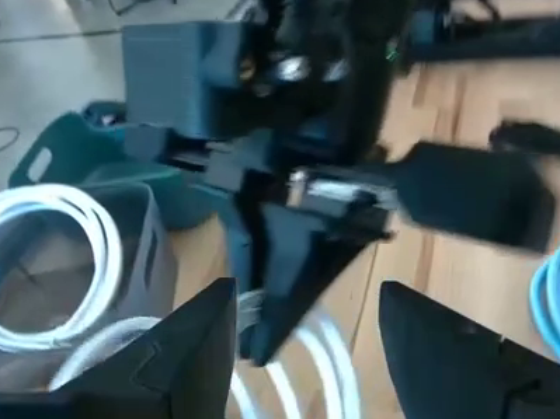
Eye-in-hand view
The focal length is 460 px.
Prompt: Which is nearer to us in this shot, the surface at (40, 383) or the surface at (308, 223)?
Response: the surface at (308, 223)

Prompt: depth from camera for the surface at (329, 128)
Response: Its depth is about 6.6 inches.

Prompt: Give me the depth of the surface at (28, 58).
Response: Depth: 138.7 inches.

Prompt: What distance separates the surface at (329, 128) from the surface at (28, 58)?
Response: 160.4 inches

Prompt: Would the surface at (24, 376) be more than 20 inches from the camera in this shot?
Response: no

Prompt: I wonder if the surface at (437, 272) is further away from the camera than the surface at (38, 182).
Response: no

